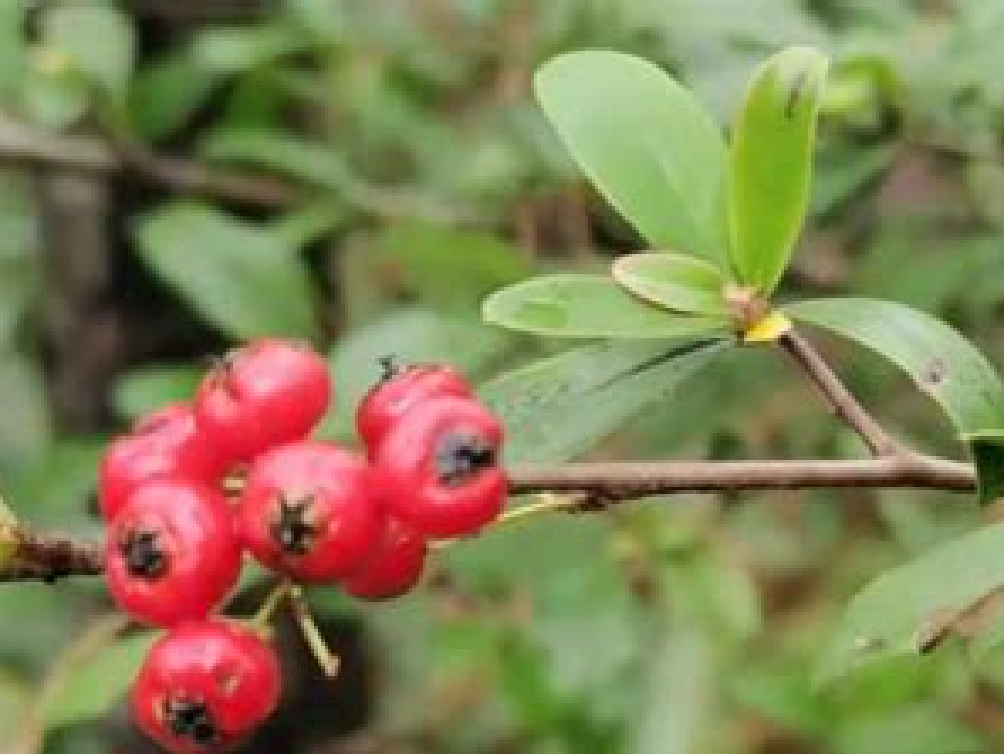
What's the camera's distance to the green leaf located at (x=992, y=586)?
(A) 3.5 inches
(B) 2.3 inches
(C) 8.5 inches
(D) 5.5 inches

(C) 8.5 inches

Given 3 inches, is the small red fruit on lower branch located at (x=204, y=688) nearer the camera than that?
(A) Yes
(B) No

(B) No

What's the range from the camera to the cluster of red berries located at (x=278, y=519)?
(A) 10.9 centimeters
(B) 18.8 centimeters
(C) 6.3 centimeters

(B) 18.8 centimeters

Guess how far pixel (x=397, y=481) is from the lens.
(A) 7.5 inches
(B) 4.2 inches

(A) 7.5 inches

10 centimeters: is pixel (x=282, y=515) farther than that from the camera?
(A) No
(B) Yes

(B) Yes

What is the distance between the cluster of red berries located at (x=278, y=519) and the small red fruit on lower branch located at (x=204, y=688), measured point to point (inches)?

0.4 inches

